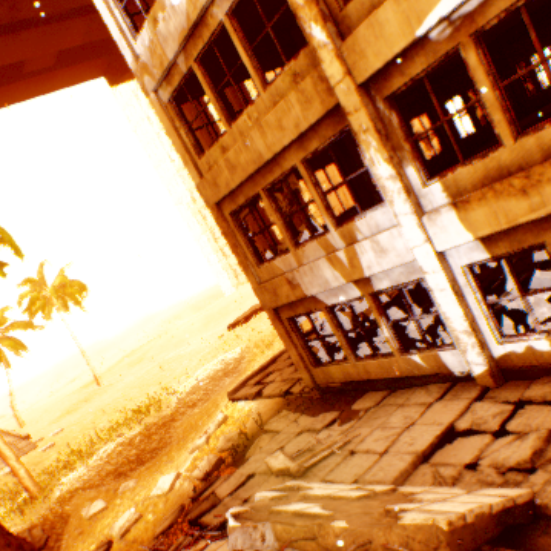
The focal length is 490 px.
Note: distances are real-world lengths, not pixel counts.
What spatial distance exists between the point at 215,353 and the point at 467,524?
78.5 feet

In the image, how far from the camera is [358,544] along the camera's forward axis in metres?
4.30

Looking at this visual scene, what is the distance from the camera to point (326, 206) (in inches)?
413

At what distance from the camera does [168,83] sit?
12137 millimetres

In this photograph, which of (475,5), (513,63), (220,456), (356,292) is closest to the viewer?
(475,5)

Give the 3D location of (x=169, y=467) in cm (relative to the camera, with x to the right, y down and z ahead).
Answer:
(-373, 677, 1604)

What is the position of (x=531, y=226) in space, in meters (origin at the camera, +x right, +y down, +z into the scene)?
(3.65, -0.60, 7.95)

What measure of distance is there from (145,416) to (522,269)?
1513 centimetres

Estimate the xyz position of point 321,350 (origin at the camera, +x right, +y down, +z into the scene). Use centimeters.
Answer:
(150, 273, 1711)

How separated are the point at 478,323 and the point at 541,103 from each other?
17357 millimetres

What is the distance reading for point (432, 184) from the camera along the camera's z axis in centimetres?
875

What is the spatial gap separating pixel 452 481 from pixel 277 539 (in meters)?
3.26

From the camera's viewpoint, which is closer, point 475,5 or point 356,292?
point 475,5

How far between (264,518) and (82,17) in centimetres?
2369

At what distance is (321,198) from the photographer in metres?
10.5

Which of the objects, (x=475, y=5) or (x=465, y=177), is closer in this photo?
(x=475, y=5)

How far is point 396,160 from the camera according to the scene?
8.94 m

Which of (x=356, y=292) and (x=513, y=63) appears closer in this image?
(x=356, y=292)

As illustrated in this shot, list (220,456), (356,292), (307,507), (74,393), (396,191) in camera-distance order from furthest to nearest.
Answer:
1. (74,393)
2. (220,456)
3. (356,292)
4. (396,191)
5. (307,507)

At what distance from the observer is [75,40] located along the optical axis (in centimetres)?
2381

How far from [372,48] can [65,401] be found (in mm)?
43001

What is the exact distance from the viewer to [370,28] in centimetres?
828

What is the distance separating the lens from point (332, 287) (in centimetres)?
1107
